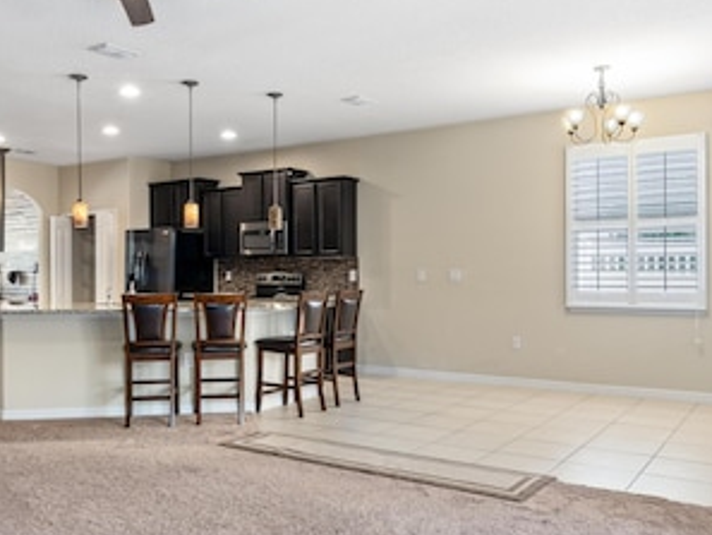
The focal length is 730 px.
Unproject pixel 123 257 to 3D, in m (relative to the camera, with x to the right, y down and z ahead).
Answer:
(-3.07, -0.12, 9.45)

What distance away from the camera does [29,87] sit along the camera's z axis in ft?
19.2

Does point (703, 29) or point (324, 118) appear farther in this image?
point (324, 118)

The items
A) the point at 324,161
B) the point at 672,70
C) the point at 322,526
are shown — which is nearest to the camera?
the point at 322,526

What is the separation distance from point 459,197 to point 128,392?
3853 millimetres

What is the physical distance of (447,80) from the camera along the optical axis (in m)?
5.78

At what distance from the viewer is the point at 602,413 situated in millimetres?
5701

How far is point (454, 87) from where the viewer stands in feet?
19.7

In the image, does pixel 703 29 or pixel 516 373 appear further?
pixel 516 373

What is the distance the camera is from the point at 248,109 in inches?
268

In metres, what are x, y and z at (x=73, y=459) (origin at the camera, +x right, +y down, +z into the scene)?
(-1.68, 1.14, 4.26)

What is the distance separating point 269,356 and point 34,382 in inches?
73.4

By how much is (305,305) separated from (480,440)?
1.70 m

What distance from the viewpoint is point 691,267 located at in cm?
622

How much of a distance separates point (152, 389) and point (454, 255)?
333 cm

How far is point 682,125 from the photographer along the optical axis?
20.6 feet

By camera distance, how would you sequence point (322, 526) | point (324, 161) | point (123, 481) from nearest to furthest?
point (322, 526) < point (123, 481) < point (324, 161)

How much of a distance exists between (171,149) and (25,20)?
4.77m

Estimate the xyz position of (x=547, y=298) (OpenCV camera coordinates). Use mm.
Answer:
(1771, 291, 6898)

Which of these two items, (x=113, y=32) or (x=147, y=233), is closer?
(x=113, y=32)

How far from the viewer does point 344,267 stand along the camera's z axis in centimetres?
827

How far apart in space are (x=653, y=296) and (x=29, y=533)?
5.21 metres

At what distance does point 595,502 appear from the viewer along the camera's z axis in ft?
11.6
